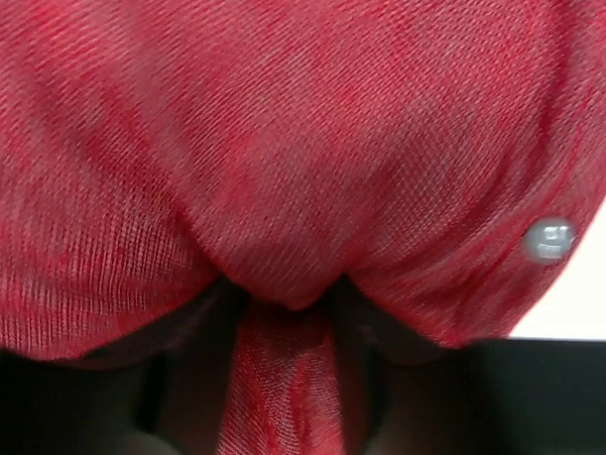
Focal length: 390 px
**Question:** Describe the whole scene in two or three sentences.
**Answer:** Red fabric fills most of the view, bunched and creased where two dark gripper fingers pinch it near the bottom. A small, shiny, greyish round piece sits on the cloth toward the right. A plain white area shows beyond the fabric's edge at the right.

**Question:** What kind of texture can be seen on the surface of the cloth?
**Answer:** The cloth has a fine, ribbed texture of thin, closely spaced lines.

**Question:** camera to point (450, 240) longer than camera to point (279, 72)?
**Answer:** Yes.

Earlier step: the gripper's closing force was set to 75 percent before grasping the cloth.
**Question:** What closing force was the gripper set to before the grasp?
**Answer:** 75 percent

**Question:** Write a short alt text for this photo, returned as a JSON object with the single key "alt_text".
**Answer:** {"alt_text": "Close-up of red fabric pinched between two dark gripper fingers"}

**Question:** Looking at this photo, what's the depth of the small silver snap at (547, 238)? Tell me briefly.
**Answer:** Looks like 17.3 cm.

